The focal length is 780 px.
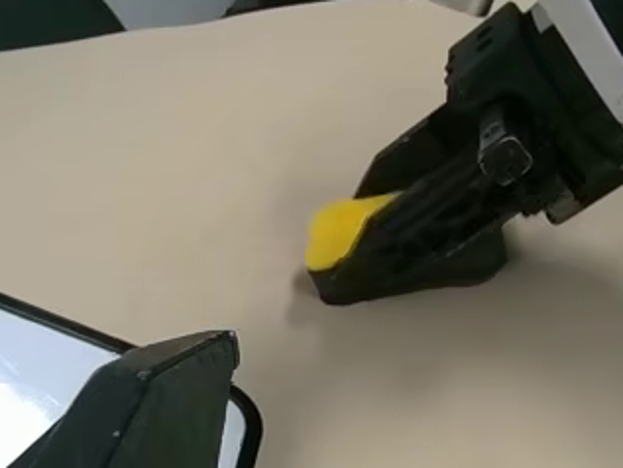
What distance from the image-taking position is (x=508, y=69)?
22.4cm

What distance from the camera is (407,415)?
22.9 cm

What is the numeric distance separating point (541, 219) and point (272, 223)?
4.18 inches

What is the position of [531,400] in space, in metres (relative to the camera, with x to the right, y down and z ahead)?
(0.066, 0.050, 0.224)

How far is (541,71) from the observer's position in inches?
8.64

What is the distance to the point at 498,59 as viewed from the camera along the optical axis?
8.83 inches

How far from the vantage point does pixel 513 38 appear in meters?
0.221

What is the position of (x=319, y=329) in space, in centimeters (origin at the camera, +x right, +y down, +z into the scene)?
(0.3, 3.3, 26.5)

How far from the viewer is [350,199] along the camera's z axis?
0.285 meters

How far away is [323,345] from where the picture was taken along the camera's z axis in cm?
25.8

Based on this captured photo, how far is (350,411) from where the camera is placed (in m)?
0.234

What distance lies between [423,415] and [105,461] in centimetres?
17.2

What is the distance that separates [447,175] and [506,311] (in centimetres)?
5.3

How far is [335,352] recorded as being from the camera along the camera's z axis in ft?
0.838

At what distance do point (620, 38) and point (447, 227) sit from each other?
7.7 cm

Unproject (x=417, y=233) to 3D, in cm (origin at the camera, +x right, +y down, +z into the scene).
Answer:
(3.4, 0.0, 24.9)
